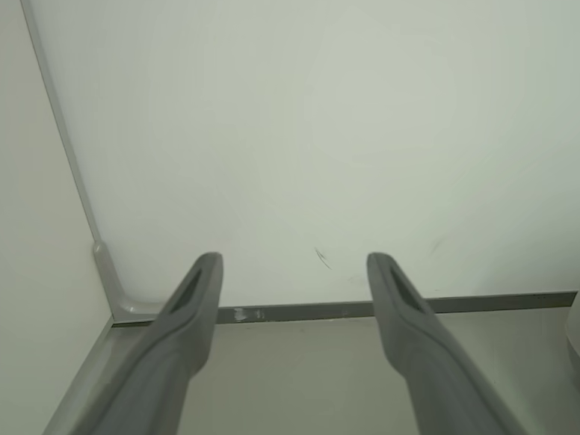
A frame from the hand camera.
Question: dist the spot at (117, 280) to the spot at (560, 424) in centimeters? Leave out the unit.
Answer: 94.8

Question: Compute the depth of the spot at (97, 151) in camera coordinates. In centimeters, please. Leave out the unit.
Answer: 74.9

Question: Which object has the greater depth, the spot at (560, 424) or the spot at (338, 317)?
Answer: spot at (338, 317)

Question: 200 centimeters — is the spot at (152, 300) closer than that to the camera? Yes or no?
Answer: yes

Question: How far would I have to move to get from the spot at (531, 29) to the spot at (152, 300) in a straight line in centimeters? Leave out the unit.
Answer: 98.1

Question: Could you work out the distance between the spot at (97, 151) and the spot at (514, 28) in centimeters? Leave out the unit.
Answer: 83.1

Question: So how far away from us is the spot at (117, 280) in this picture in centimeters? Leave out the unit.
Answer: 86.9

